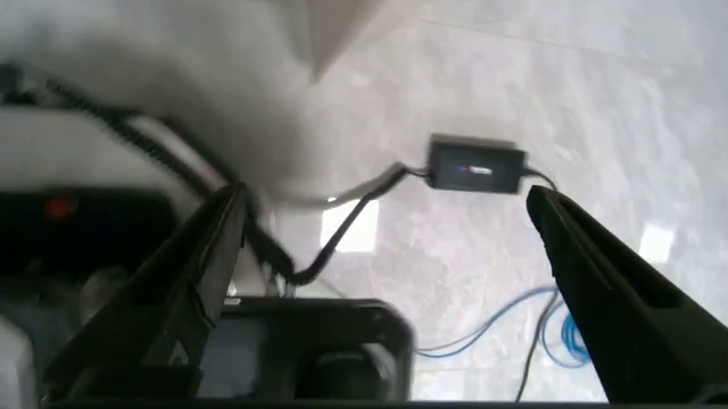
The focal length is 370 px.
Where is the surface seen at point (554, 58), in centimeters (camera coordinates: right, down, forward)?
(39.9, -30.2, 77.3)

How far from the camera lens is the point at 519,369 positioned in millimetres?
1001

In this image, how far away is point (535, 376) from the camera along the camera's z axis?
1.016m

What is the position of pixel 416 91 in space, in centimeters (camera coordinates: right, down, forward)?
(10.8, -22.3, 74.2)

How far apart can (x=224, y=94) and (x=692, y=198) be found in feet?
3.757

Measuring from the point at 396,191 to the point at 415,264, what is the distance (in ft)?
0.598

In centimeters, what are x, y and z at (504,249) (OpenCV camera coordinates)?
(33.5, 10.8, 87.9)

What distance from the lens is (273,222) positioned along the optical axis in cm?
76.8

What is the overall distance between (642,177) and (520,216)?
339 millimetres

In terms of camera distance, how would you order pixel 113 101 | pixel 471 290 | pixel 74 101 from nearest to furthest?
1. pixel 74 101
2. pixel 113 101
3. pixel 471 290

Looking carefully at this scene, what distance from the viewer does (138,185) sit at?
1.612 feet

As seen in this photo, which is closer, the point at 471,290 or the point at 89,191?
the point at 89,191

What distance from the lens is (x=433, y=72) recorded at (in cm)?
73.8

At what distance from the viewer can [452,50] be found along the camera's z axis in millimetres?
731

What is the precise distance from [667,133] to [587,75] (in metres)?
0.275

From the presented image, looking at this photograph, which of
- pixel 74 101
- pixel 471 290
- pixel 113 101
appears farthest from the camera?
pixel 471 290

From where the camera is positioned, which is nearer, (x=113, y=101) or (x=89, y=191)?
(x=89, y=191)

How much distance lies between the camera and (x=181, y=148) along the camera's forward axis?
498 millimetres

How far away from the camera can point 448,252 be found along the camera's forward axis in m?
0.859

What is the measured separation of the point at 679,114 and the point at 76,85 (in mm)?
1258

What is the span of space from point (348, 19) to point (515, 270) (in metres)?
0.677

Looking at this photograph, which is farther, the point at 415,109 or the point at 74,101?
the point at 415,109

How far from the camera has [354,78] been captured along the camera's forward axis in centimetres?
71.7
